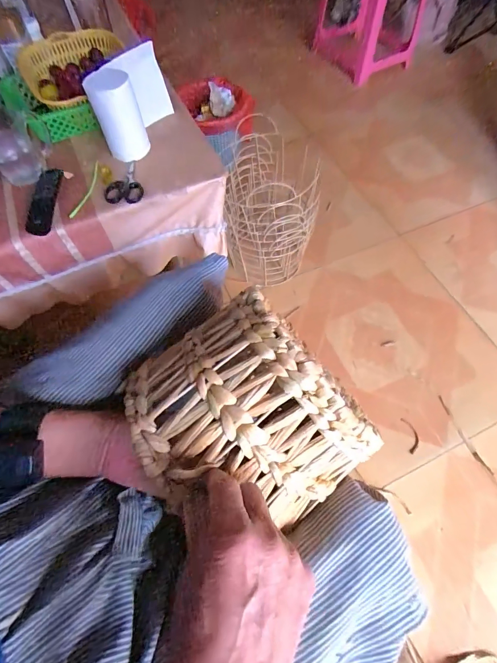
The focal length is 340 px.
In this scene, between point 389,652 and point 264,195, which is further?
point 264,195

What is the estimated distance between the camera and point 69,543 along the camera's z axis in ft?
1.028

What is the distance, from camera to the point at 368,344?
2.944 ft

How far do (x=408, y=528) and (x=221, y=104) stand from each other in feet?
4.180

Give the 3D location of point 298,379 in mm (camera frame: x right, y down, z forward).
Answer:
(44, 40, 293)

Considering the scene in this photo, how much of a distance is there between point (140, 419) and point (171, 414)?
29 millimetres

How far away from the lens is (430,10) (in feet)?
4.644

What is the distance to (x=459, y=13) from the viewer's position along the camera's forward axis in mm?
1462

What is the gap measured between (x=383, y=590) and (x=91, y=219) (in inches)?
24.74

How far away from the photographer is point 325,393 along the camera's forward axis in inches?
11.68

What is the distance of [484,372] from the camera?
868 millimetres

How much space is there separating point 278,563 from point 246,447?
92 millimetres

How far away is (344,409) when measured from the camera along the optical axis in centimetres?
30.1

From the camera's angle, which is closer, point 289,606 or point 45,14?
point 289,606

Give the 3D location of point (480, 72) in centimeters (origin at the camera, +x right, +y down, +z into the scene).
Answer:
(103.3, -115.4, 142.0)

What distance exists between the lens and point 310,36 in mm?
1445

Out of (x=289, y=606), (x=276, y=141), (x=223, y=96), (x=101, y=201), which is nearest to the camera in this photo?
(x=289, y=606)

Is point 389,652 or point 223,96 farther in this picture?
point 223,96

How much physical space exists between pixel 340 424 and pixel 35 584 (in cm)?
27.0

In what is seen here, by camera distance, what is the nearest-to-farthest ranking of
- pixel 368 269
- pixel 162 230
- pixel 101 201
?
pixel 101 201
pixel 162 230
pixel 368 269

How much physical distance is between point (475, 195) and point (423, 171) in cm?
19.1

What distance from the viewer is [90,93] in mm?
526

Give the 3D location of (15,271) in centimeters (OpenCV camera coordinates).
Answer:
(-39.5, -10.4, 59.0)
